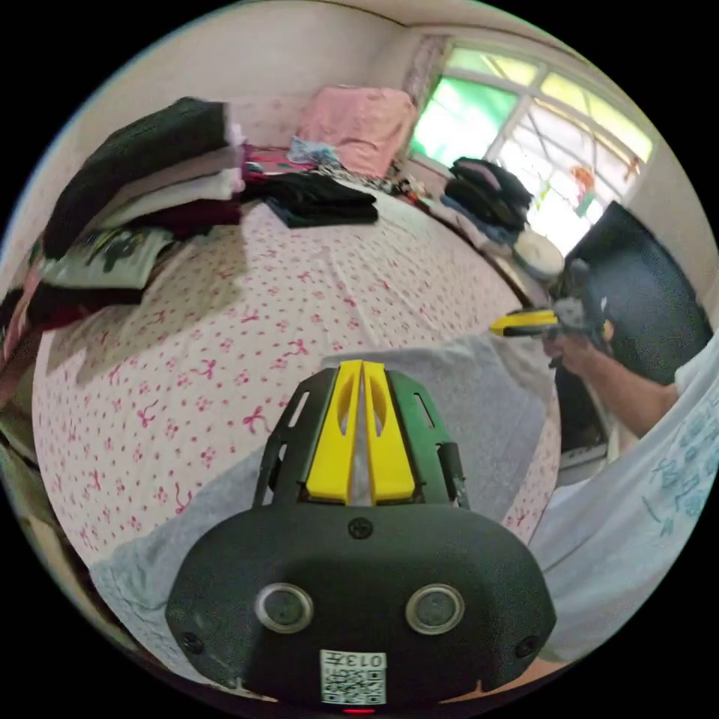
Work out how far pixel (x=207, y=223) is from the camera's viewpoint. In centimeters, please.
36.4 centimeters

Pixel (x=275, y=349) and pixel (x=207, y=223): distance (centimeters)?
40.4 centimeters

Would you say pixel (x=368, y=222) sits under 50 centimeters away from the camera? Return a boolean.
false

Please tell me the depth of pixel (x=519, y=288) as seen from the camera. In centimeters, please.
84.5 centimeters

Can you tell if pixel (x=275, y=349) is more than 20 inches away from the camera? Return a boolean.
false

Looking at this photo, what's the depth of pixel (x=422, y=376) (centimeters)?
36.0 centimeters

